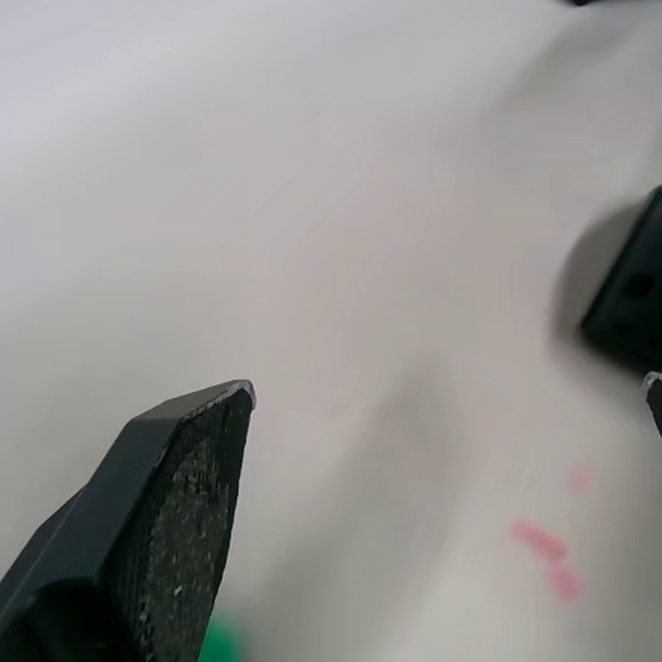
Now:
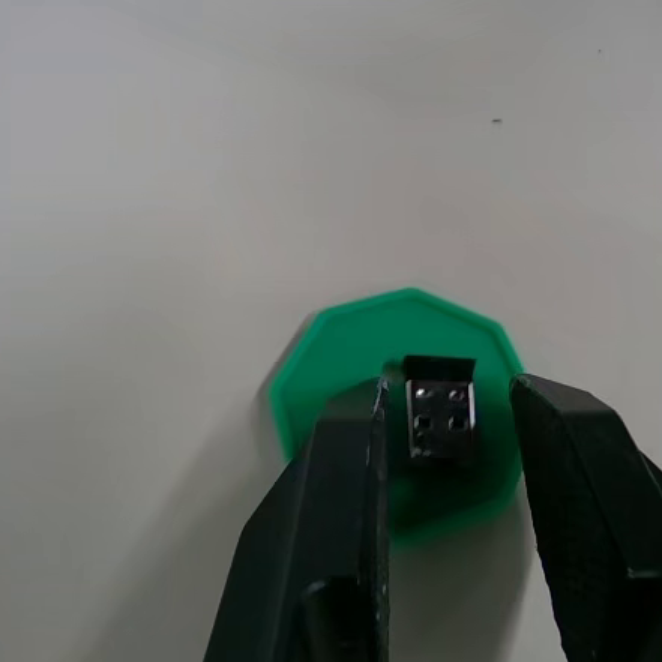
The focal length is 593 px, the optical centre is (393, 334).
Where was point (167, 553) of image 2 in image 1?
out of view
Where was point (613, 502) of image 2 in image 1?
on the gripper
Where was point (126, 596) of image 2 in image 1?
out of view
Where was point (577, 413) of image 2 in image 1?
on the gripper
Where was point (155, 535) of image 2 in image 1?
out of view
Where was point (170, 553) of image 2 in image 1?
out of view
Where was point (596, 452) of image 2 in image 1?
on the gripper
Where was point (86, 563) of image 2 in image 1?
out of view
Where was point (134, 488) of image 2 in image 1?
out of view
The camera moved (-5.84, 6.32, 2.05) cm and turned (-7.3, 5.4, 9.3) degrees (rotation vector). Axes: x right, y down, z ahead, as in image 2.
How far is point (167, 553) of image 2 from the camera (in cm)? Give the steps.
In image 1: out of view, so can't triangulate
Estimated depth ~ 10.2 cm
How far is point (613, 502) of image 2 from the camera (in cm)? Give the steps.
In image 1: it moves with the camera, so can't triangulate
Estimated depth ~ 6.4 cm
